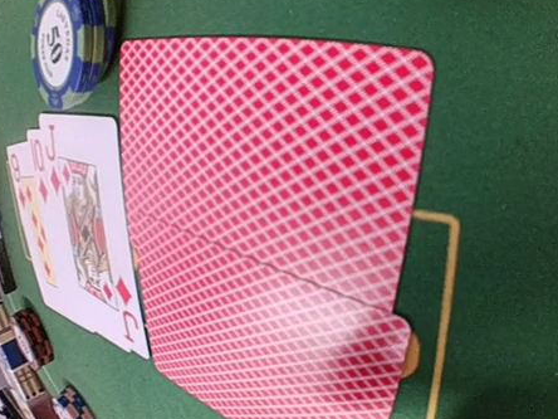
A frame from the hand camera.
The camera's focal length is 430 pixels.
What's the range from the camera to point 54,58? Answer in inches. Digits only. 4.4
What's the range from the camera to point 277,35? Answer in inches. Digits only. 3.2
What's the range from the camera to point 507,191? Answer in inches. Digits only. 2.4
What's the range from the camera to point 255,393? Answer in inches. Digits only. 4.5
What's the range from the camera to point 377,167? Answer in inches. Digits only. 2.9
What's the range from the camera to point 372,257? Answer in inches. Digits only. 3.1
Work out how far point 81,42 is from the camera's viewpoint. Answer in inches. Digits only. 4.0
